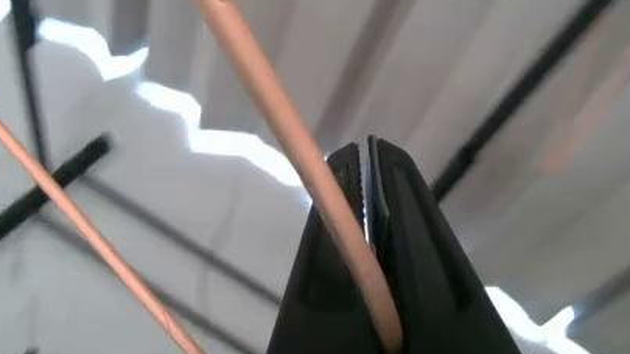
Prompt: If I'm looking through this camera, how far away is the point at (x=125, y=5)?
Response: 129.1 cm.

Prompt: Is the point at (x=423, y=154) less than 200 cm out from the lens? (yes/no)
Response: Yes.

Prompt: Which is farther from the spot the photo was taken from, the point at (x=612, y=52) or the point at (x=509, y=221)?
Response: The point at (x=509, y=221).

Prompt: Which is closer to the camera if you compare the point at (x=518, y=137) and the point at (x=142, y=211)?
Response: The point at (x=518, y=137).

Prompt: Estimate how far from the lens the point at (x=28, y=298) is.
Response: 107.6 cm.

